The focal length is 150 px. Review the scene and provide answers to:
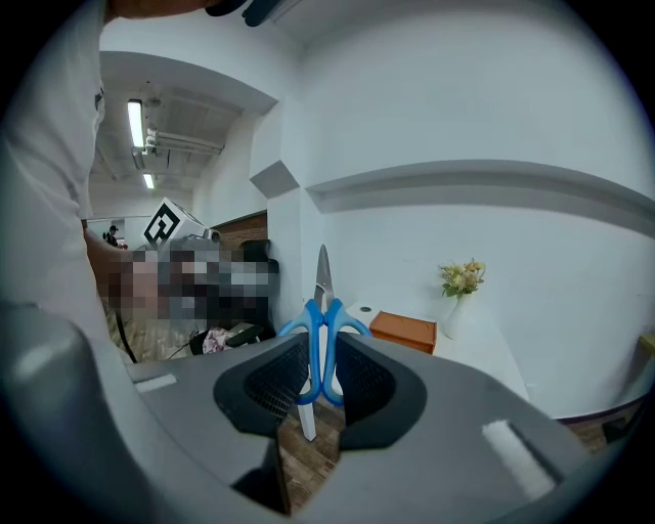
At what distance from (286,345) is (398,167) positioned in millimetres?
772

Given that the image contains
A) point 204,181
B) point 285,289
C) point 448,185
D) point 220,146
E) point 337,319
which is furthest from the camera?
point 204,181

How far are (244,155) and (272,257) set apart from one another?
4.750ft

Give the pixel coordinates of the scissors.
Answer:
[321, 337]

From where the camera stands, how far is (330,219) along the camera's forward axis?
3.372 feet

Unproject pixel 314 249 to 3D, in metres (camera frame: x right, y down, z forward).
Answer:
(-0.082, -0.070, 1.043)

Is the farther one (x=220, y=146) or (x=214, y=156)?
(x=214, y=156)

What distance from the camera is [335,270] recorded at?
1.05 m

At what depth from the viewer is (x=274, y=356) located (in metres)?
0.07

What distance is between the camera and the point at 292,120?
788 millimetres

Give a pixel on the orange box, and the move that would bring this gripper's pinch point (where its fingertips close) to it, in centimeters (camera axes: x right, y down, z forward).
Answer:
[402,331], offset (29.1, 21.5, 40.7)

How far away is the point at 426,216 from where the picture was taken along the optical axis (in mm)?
675

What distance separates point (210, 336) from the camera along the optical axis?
80.2 cm

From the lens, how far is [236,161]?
1674mm

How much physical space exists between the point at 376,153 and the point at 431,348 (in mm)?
835

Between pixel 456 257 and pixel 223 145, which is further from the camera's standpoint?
pixel 223 145

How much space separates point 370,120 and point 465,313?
982mm

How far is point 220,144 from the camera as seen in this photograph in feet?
6.63

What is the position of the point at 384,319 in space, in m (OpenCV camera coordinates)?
(0.241, 0.253, 0.600)
